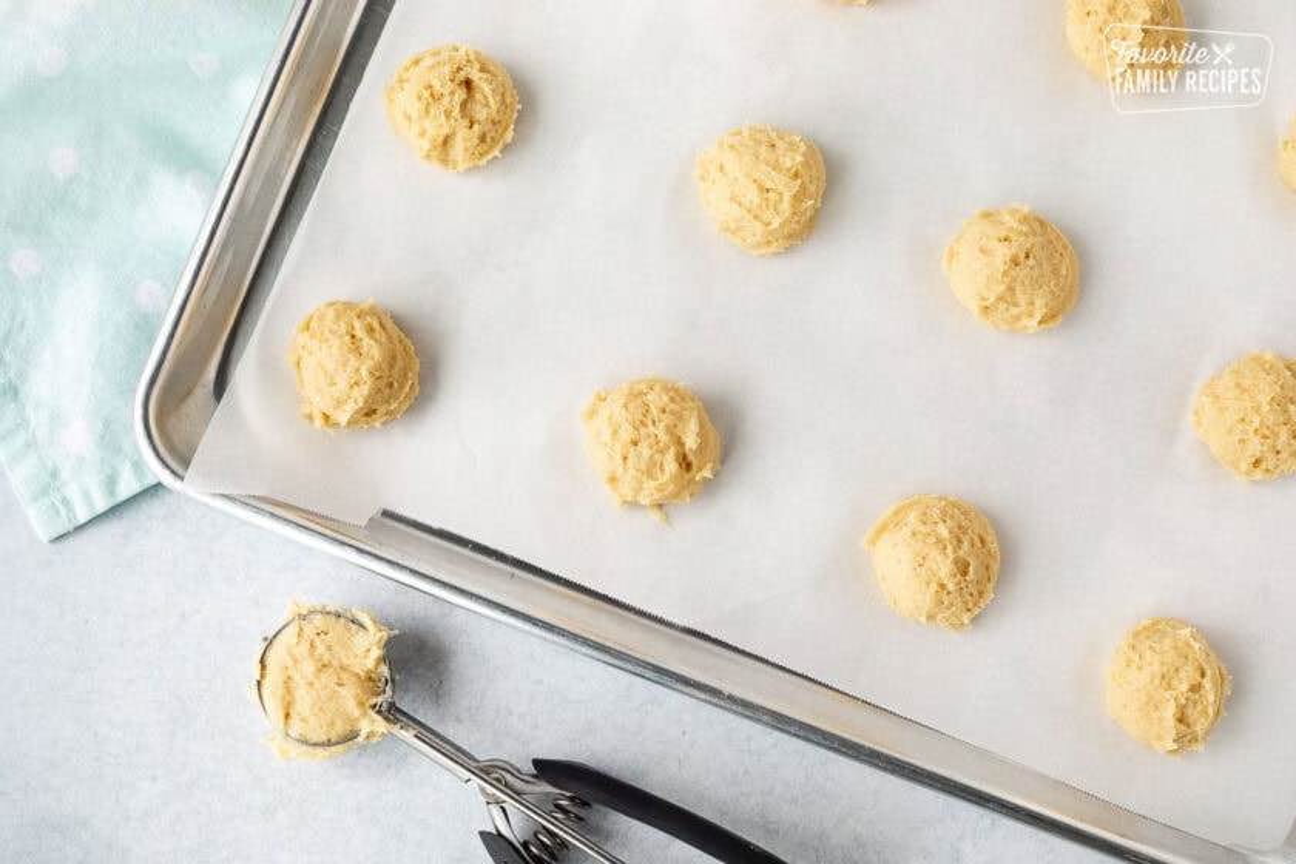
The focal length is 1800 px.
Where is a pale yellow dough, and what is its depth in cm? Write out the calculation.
Pixel: (324, 681)
Edges: (309, 758), (340, 608)
Span in the image = √((340 - 309)² + (758 - 608)²) = 153 px
Actual span ≈ 4.5 cm
Distance from the camera = focal length · actual span / span in the image = 1800 · 4.5 / 153 = 52.9 cm
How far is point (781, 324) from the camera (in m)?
0.52
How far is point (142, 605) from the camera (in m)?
0.56
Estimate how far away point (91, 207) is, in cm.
56.0
